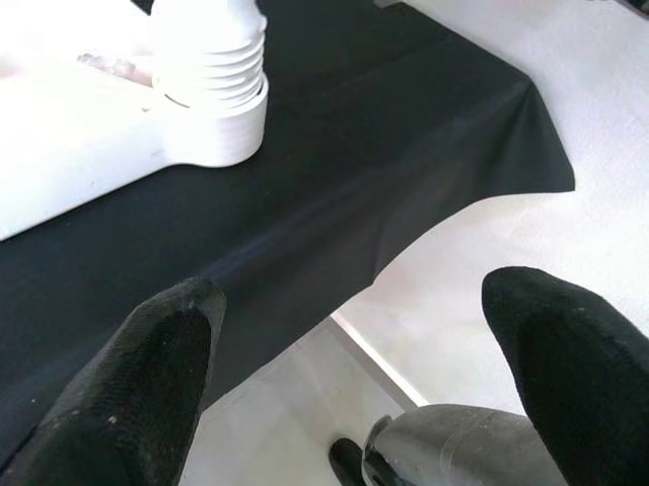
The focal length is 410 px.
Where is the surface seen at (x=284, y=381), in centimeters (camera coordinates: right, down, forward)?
(-10.2, 29.1, 88.5)

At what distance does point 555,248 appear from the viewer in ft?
1.536

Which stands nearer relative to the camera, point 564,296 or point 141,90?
point 564,296

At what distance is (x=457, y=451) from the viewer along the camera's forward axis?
341mm

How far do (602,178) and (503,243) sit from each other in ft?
0.445

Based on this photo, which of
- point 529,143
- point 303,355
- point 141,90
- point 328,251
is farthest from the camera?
point 303,355

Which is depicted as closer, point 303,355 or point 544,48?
point 544,48

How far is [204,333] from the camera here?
85 millimetres

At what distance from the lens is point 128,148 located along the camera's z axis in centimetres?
21.8

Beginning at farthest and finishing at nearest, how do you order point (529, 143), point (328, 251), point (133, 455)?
point (529, 143) → point (328, 251) → point (133, 455)

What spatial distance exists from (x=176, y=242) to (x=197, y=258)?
0.048 feet

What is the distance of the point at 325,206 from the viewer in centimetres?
25.7

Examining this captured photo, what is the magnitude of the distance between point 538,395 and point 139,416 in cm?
7.0

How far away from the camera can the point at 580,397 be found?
68 mm

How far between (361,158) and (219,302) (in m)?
0.203

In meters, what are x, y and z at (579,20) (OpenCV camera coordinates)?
(0.204, -0.186, 0.343)

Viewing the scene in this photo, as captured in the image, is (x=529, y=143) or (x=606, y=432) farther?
(x=529, y=143)

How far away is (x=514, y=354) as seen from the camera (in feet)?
0.286

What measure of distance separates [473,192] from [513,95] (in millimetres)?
98

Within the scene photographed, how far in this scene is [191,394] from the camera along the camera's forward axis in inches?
3.03

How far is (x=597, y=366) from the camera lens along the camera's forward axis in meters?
0.066

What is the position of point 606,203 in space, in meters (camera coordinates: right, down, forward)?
(0.269, -0.041, 0.408)

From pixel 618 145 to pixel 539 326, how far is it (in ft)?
1.258
